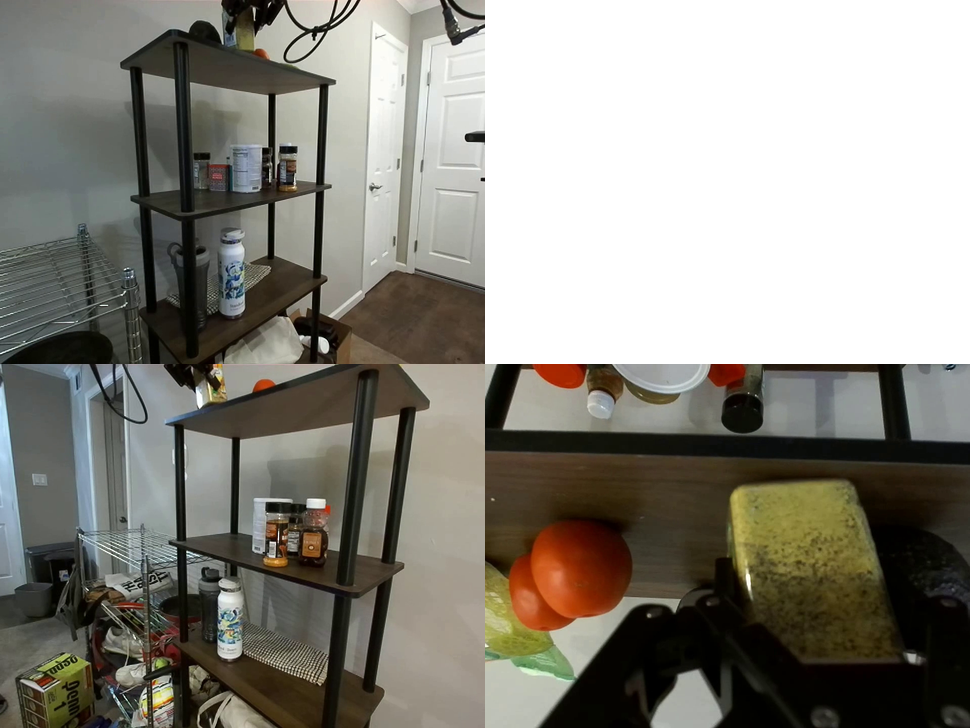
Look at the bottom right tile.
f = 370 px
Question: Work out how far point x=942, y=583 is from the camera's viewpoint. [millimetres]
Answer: 178 millimetres.

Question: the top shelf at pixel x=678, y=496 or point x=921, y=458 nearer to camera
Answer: Point x=921, y=458.

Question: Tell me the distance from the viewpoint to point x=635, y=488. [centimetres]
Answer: 18.9 centimetres.

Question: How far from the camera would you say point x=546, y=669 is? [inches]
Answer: 15.6 inches.

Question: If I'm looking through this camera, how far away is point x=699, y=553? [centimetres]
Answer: 27.9 centimetres.

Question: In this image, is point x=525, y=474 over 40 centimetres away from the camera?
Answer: No.

